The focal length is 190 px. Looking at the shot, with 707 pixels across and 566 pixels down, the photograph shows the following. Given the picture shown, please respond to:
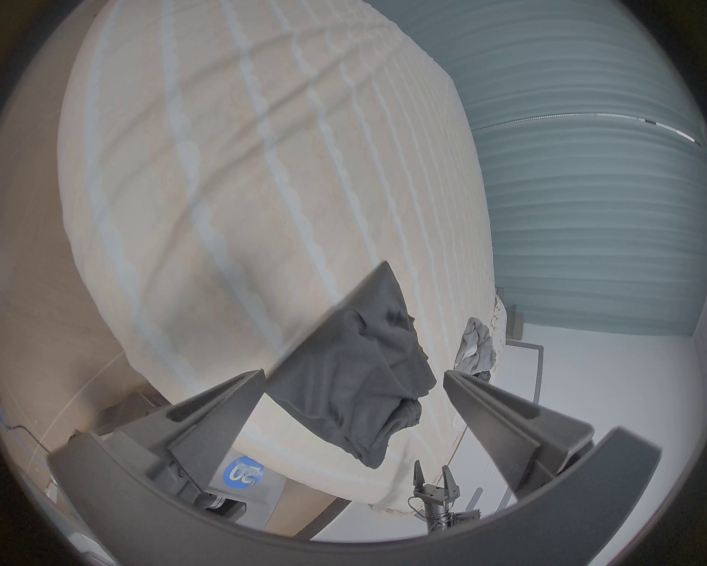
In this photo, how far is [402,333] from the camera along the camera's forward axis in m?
0.233

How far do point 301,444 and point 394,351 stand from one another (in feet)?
0.522

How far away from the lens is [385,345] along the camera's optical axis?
0.214 meters

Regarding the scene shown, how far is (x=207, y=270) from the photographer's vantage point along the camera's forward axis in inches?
4.64

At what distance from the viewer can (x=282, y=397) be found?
0.147 m

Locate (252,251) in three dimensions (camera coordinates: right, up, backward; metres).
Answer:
(-0.080, 0.025, -0.141)

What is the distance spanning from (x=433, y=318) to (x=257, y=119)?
43.3 cm

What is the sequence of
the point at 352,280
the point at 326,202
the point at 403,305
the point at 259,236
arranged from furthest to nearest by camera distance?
the point at 403,305 → the point at 352,280 → the point at 326,202 → the point at 259,236

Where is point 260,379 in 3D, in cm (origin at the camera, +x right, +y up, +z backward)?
(-4.7, -5.0, -8.6)

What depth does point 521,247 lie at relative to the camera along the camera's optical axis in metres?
1.183

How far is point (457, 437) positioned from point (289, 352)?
1332 millimetres

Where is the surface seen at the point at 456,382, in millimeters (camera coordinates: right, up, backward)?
(48, -46, -76)

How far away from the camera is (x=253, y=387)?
0.077 metres

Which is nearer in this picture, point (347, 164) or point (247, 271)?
point (247, 271)

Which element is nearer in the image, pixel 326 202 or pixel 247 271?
pixel 247 271

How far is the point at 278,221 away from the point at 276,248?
0.024 metres

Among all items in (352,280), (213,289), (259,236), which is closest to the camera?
(213,289)

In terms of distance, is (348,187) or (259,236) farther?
(348,187)

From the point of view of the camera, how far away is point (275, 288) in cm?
15.7

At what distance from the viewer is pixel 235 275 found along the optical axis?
13.3 cm

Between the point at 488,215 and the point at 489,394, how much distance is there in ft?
4.215

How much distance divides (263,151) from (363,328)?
0.194m

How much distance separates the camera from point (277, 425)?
6.20 inches
